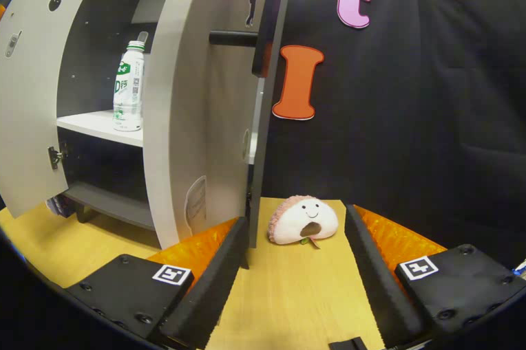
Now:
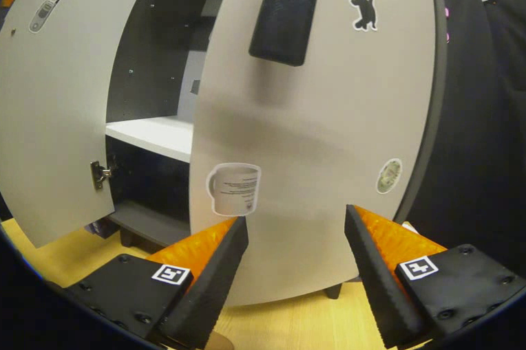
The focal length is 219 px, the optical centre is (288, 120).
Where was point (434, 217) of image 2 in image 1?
[370, 195]
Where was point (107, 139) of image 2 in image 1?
[58, 129]
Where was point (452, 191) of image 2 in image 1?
[385, 169]
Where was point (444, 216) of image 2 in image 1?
[381, 194]
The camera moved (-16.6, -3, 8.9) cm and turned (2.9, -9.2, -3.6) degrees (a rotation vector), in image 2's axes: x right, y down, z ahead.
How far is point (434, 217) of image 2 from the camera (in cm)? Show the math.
Match in image 1: (370, 195)
Lens distortion: too large to triangulate
Depth ≈ 73.2 cm
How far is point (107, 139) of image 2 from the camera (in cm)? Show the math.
Match in image 1: (58, 129)
Lens distortion: too large to triangulate
Depth ≈ 29.4 cm
